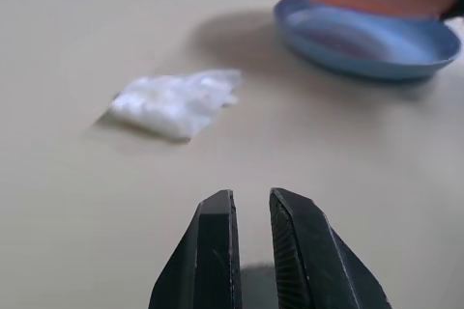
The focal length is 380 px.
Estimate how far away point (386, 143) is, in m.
0.272
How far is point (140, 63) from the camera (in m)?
0.332
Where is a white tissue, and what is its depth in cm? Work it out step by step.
Pixel: (174, 107)
Endpoints: (113, 114), (236, 100)
Size in the image = √((236 - 113)² + (114 - 100)²) = 124 px
Physical size ≈ 9.5 cm
Distance = focal length · physical size / size in the image = 380 · 9.5 / 124 = 29.1 cm
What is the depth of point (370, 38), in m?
0.410
